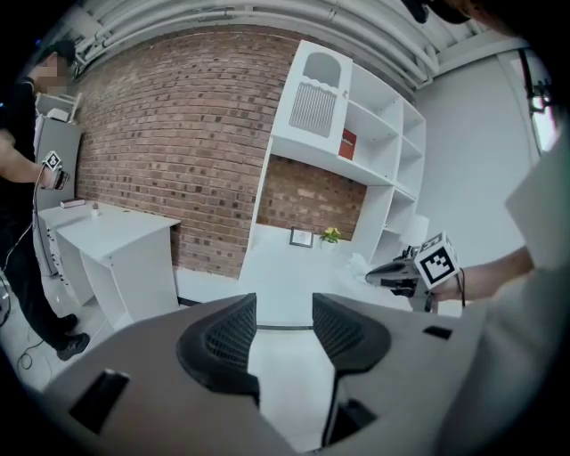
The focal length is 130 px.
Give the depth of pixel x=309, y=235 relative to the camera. It's about 85.7 cm away.
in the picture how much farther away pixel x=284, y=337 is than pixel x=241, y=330 28.4 cm, approximately.
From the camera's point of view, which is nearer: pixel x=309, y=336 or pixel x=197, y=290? Pixel x=309, y=336.
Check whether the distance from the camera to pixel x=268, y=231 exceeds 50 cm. Yes.
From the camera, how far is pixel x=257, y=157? Estimated at 77.8 cm.
